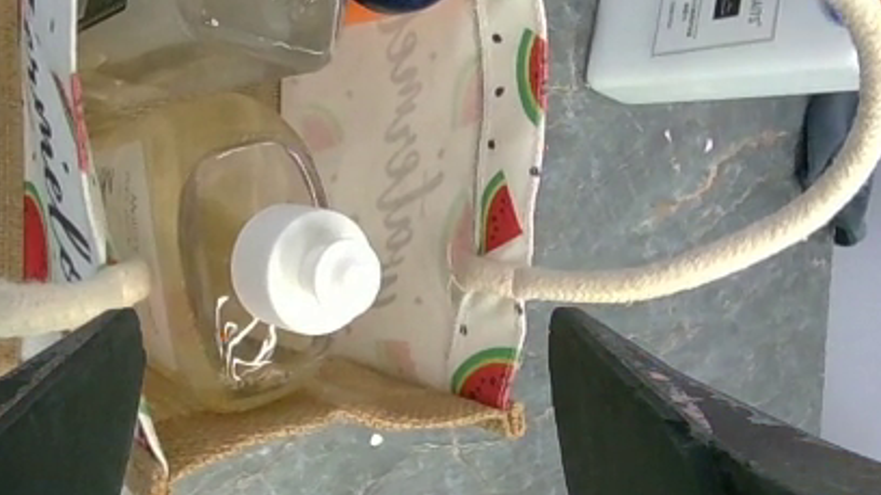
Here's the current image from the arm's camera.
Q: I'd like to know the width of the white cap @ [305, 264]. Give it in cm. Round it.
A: 4 cm.
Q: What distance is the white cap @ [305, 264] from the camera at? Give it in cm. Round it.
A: 19 cm.
